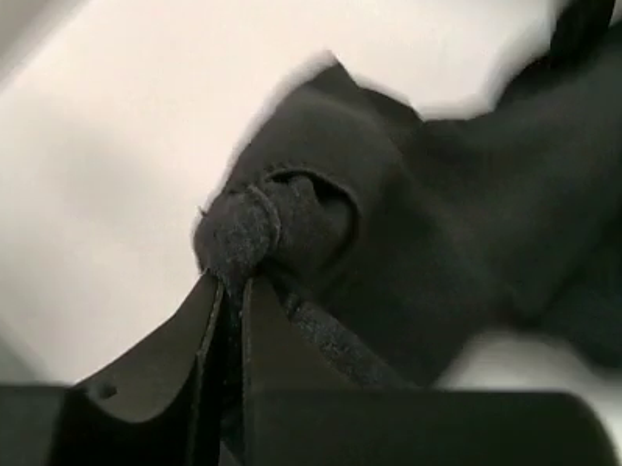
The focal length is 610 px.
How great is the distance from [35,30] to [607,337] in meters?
0.80

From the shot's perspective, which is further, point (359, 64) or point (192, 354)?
point (359, 64)

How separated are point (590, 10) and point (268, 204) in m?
0.48

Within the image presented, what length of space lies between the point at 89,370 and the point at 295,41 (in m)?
0.45

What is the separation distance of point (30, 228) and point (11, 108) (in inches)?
7.59

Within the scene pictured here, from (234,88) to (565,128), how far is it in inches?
16.02

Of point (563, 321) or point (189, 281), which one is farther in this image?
point (189, 281)

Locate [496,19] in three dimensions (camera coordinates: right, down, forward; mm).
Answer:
(210, -243, 697)

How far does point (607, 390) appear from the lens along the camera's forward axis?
54.1 cm

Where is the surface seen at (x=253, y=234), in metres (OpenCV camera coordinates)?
(-0.013, 0.000, 0.137)

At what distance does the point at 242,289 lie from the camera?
124 mm

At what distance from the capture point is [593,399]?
540 millimetres

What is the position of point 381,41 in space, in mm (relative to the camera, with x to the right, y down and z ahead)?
(81, -225, 714)

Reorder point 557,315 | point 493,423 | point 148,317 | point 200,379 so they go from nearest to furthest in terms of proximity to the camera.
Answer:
point 493,423 < point 200,379 < point 557,315 < point 148,317

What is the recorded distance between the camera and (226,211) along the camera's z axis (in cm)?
14.1

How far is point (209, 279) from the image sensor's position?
0.420 ft

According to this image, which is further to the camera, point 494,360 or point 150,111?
point 150,111

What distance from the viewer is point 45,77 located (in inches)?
31.19

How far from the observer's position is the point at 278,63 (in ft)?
2.39

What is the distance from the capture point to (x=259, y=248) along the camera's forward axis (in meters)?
0.14

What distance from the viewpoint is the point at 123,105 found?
0.75m

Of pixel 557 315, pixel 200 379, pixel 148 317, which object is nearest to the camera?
pixel 200 379
